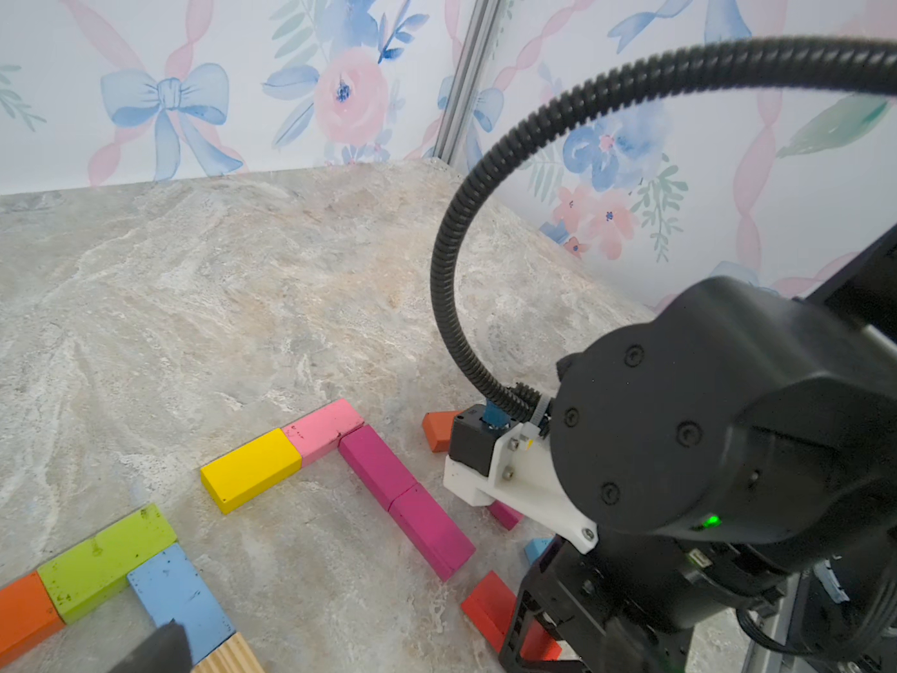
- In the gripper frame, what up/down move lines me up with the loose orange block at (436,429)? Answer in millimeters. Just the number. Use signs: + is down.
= 94
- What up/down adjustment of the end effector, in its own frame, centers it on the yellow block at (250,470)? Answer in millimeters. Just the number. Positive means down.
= 82
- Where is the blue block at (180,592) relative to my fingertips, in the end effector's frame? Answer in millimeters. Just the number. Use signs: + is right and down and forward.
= -114, 102, 97
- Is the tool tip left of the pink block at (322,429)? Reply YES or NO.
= NO
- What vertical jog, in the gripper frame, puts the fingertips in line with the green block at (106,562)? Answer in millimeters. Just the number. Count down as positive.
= 89
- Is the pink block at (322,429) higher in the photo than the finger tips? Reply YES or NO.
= YES
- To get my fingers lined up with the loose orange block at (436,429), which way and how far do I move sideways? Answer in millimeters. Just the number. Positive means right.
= 32
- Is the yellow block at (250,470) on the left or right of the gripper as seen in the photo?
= left
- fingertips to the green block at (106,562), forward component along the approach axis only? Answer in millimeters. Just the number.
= 103
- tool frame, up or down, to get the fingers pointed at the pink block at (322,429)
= down
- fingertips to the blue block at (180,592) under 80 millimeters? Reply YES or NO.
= NO
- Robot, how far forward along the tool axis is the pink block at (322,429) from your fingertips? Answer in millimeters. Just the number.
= 211
